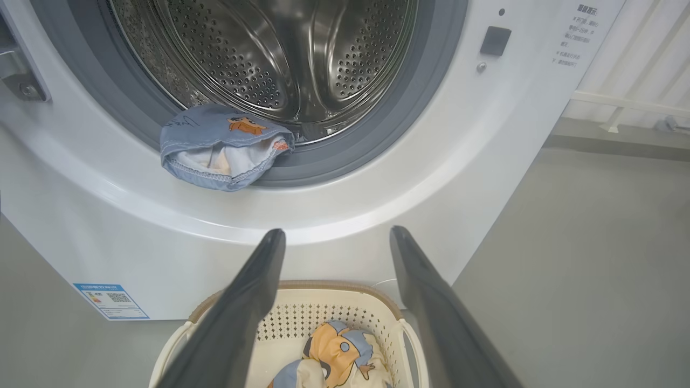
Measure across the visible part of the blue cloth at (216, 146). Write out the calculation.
Physical size ~ 10.3 cm
Opposite edges: (163, 127), (270, 167)
Apparent size = sqrt((270 - 163)**2 + (167 - 127)**2) = 114 px
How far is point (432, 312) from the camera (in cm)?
6.7
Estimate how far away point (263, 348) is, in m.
0.41
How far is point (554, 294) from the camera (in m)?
0.54
